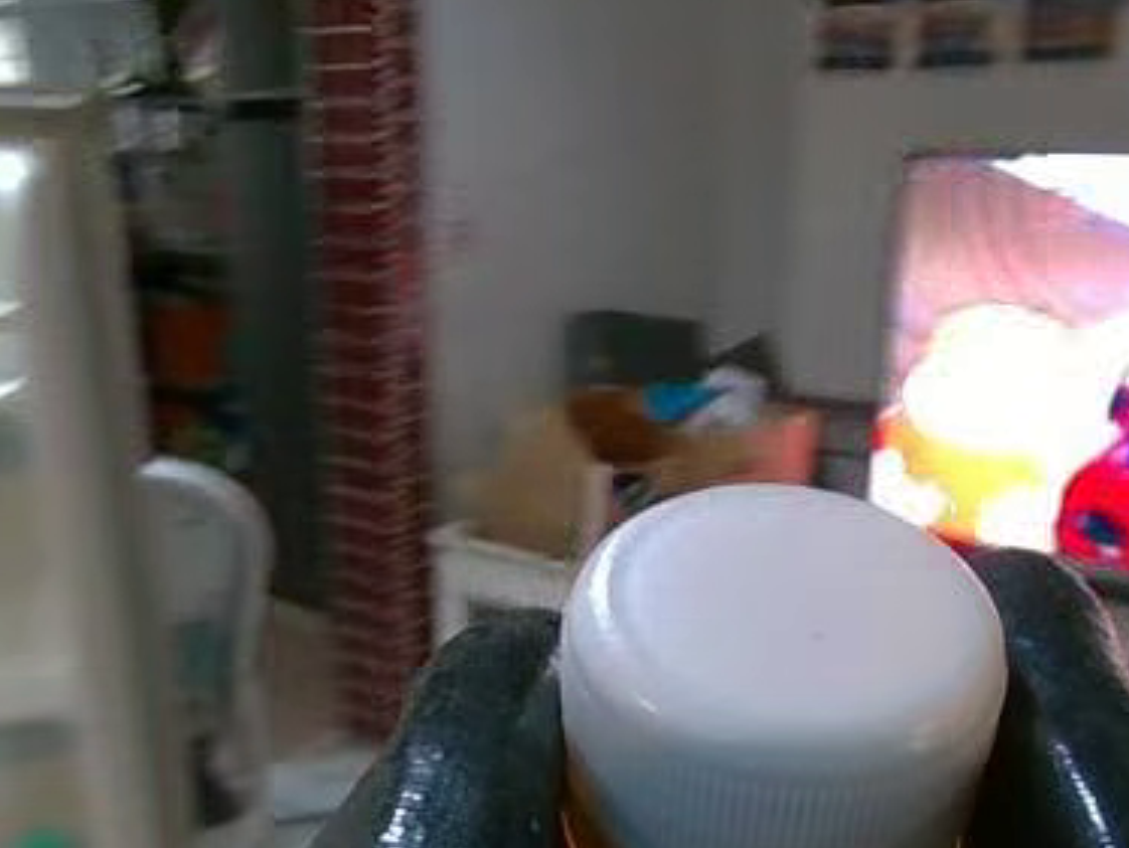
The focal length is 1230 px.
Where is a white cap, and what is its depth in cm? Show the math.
Location: (777, 656)
Edge pixels: (558, 667), (977, 772)
Apparent span = sqrt((977 - 558)**2 + (772 - 667)**2) = 432 px
Physical span ~ 2.6 cm
Depth = focal length * physical span / apparent span = 1230 * 2.6 / 432 = 7.4 cm
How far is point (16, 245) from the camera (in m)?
0.697
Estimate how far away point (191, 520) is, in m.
0.976
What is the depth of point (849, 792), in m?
0.068
